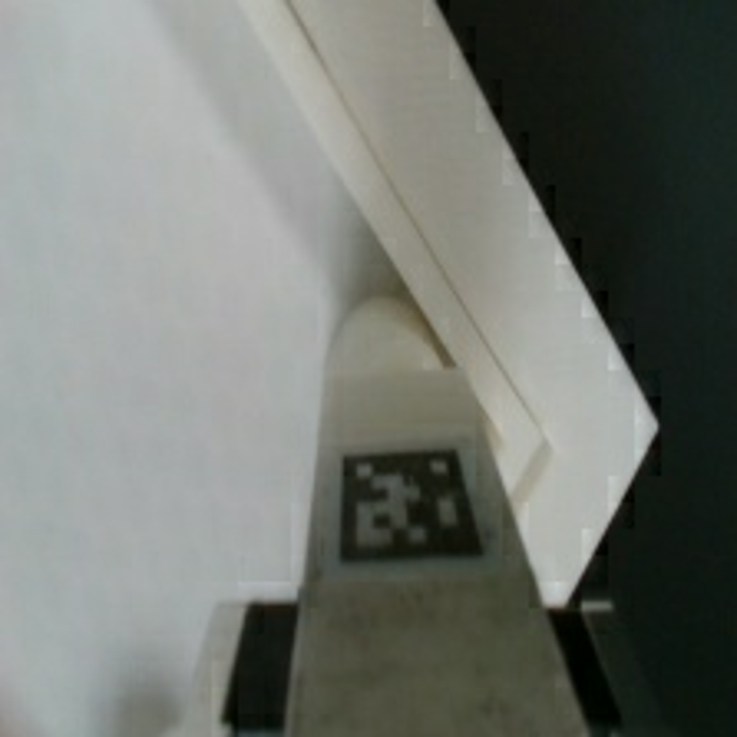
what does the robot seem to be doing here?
Looks like it's bringing the gripper up to the inner edge of a white panel or frame, maybe to push or pull it.

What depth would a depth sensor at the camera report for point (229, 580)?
Approx. 149 millimeters

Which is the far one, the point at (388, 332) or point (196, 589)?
Point (196, 589)

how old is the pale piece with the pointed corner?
Can't tell its age from a photo.

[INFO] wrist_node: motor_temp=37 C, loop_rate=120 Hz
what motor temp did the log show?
37 C

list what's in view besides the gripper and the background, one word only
Frame

